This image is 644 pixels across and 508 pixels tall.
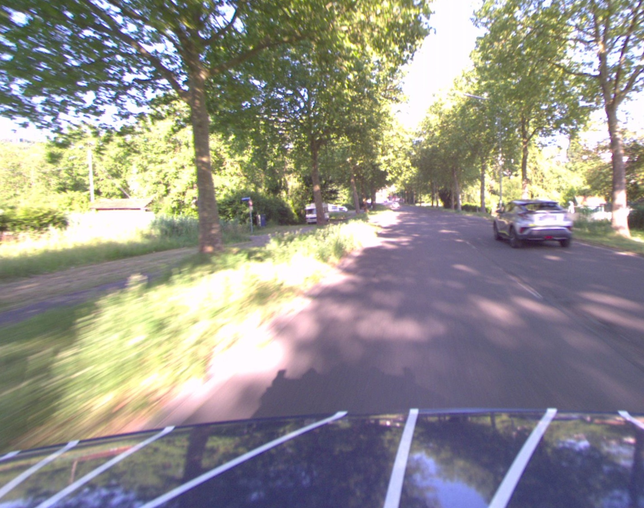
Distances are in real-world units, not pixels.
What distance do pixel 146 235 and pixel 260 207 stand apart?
1349 centimetres

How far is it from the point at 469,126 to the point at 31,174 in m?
61.0

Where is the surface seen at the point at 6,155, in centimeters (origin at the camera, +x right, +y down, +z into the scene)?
(-4140, -1402, 6586)

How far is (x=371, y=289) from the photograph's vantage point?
8.13m

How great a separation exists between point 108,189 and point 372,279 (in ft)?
246

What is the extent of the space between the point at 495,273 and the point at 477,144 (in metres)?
38.7

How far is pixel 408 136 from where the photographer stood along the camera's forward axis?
43.5m

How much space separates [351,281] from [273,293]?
7.14 feet

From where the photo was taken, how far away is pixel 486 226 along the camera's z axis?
2151 centimetres

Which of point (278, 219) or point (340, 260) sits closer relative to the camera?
point (340, 260)

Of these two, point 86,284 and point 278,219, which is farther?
point 278,219

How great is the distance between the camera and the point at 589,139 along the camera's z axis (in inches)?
910

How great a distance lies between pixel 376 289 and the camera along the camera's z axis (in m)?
8.11

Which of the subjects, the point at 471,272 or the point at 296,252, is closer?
the point at 471,272

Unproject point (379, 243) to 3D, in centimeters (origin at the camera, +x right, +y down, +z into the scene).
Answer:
(245, -40, 1625)

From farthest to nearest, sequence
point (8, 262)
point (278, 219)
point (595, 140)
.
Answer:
1. point (278, 219)
2. point (595, 140)
3. point (8, 262)

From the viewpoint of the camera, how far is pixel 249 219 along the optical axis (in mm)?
39611

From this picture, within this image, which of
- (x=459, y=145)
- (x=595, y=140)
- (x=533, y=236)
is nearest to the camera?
(x=533, y=236)

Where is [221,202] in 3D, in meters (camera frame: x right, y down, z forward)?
(-8.23, -4.70, 38.57)

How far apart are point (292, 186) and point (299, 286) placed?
46075 millimetres

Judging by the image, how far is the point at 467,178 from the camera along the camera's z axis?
5796 centimetres

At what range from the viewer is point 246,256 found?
12253 millimetres

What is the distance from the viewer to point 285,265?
923 cm
